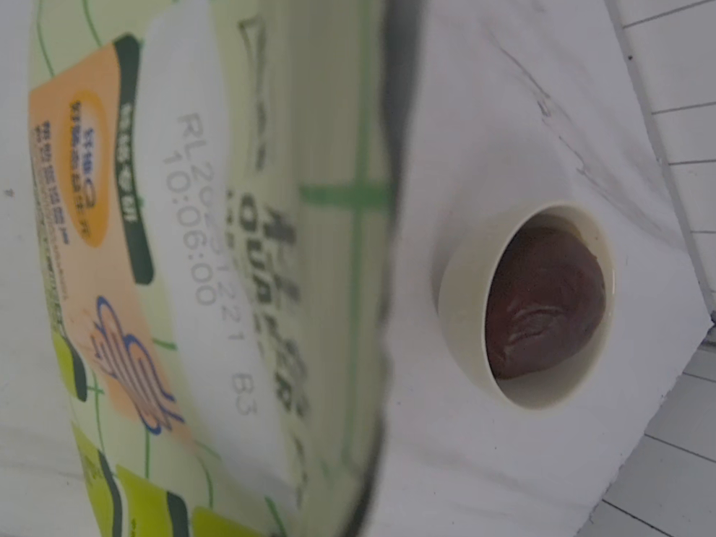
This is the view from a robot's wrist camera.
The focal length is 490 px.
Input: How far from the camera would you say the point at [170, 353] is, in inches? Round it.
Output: about 4in
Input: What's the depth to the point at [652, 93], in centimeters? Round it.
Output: about 45cm
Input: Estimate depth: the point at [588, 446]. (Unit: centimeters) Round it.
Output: about 45cm
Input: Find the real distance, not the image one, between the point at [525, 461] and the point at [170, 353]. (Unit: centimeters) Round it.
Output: about 36cm
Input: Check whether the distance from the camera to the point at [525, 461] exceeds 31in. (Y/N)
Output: N
